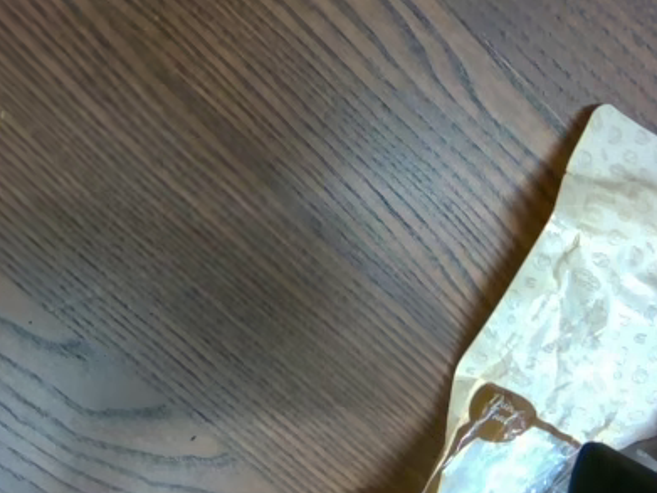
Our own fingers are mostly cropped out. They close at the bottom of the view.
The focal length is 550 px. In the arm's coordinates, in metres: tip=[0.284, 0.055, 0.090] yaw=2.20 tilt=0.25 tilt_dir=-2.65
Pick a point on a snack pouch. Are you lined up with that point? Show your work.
Snack pouch: pixel (652, 303)
Going straight down, the gripper lands at: (258, 318)
Gap right in the picture ~ 0.123 m
Gap up in the picture ~ 0.012 m
Picture right, in the arm's axes = (cos(yaw), sin(yaw)) = (cos(2.20), sin(2.20)) = (-0.589, 0.808)
Picture up, in the arm's axes = (-sin(yaw), cos(yaw)) = (-0.808, -0.589)
Move = gap right * picture right + gap up * picture up = 0.123 * (-0.589, 0.808) + 0.012 * (-0.808, -0.589) = (-0.082, 0.092) m
Goal = tip + move = (0.284, 0.055) + (-0.082, 0.092) = (0.202, 0.147) m
Distance to move = sqrt((-0.082)**2 + 0.092**2) = 0.123 m
Lined up (within 0.02 m)? 0.123 >= 0.02, so no
